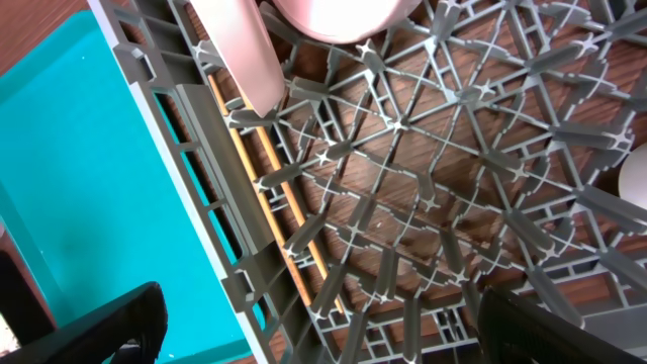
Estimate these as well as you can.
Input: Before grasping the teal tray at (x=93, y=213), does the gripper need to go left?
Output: yes
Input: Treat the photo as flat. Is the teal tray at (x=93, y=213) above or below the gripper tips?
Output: above
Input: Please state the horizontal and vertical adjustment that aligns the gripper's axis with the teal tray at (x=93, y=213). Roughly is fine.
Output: 28 cm left / 13 cm down
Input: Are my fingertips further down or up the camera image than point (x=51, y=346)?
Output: up
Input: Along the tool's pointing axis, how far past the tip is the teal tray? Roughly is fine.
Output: 27 cm
